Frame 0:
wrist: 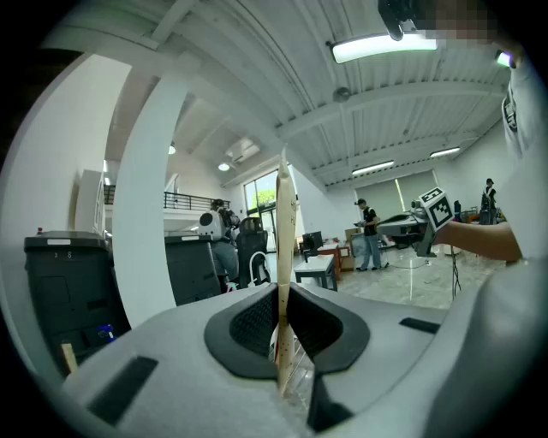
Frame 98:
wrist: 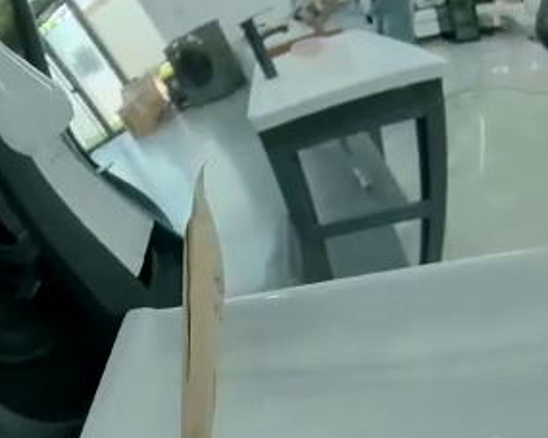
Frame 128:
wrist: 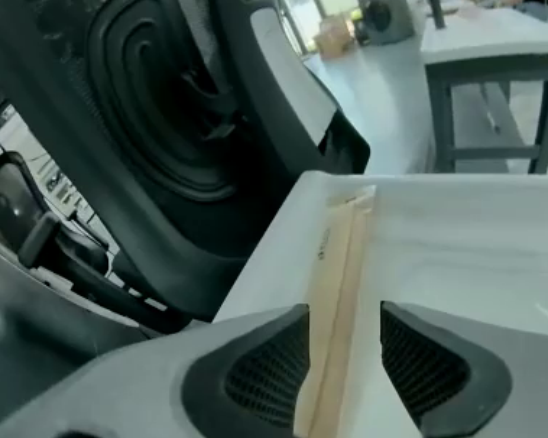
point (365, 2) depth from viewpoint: 7 feet
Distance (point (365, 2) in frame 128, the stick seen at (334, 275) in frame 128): 13 feet
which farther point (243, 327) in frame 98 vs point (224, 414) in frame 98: point (243, 327) in frame 98
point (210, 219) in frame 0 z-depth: 5 feet
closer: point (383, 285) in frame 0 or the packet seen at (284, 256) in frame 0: the packet seen at (284, 256) in frame 0
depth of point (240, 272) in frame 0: 4 feet
